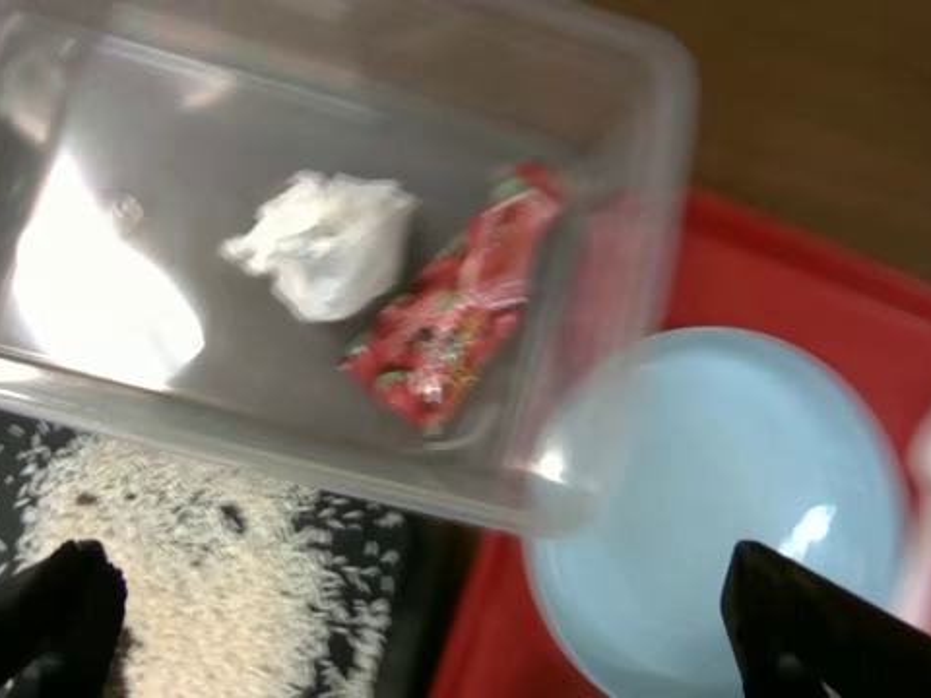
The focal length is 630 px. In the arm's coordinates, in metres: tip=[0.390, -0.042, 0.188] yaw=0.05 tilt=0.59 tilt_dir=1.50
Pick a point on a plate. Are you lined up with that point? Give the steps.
Plate: pixel (761, 464)
Spot straight below the gripper: (393, 499)
Offset right in the picture ~ 0.189 m
Offset up in the picture ~ 0.007 m
Picture right, in the arm's axes = (cos(yaw), sin(yaw)) = (cos(0.05), sin(0.05)) = (0.999, 0.050)
Picture up, in the arm's axes = (-sin(yaw), cos(yaw)) = (-0.050, 0.999)
Move = offset right * picture right + offset up * picture up = 0.189 * (0.999, 0.050) + 0.007 * (-0.050, 0.999) = (0.188, 0.016) m
Target = tip + move = (0.390, -0.042) + (0.188, 0.016) = (0.578, -0.026) m
Length of the move = sqrt(0.188**2 + 0.016**2) = 0.189 m
Lined up (within 0.02 m)? 0.189 >= 0.02, so no
